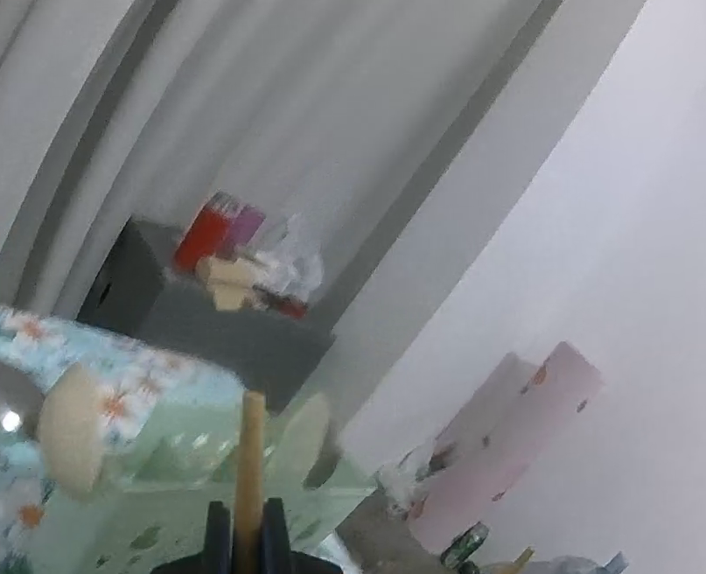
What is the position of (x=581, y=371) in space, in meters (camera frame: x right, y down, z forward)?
(0.688, 0.217, 1.491)

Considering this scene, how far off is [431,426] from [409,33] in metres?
1.154

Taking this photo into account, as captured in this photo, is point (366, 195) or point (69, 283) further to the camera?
point (366, 195)

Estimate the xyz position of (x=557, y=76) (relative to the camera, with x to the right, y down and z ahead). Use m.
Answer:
(0.559, -0.568, 1.283)

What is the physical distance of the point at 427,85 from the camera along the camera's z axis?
144.1 centimetres

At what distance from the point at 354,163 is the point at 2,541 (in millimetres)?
1346

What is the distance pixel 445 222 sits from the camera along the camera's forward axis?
55.01 inches

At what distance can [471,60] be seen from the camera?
145.8cm

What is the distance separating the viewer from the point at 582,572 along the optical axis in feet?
4.325

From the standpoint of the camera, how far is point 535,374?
1.586 metres

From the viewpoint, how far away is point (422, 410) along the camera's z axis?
5.138ft

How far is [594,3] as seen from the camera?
1263mm

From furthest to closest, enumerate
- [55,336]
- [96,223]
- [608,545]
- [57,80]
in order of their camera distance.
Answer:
1. [608,545]
2. [96,223]
3. [57,80]
4. [55,336]

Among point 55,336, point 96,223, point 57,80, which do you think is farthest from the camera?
point 96,223

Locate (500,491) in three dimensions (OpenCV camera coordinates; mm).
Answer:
(478, 599, 1536)

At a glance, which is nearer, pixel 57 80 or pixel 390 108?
pixel 57 80

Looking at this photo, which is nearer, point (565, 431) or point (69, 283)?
point (69, 283)

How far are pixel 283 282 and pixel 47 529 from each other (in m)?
1.146

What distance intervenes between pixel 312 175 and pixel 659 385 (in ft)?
3.920

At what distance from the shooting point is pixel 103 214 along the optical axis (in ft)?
3.761

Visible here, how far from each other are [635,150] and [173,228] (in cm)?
133.4

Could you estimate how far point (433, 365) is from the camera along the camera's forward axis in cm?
146.7

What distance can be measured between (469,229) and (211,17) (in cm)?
77.7
